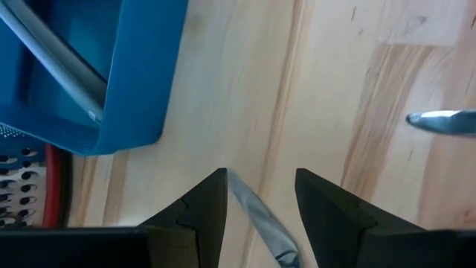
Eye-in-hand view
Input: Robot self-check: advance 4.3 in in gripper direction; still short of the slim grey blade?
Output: no
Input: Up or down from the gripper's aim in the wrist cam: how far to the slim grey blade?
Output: 2.7 in down
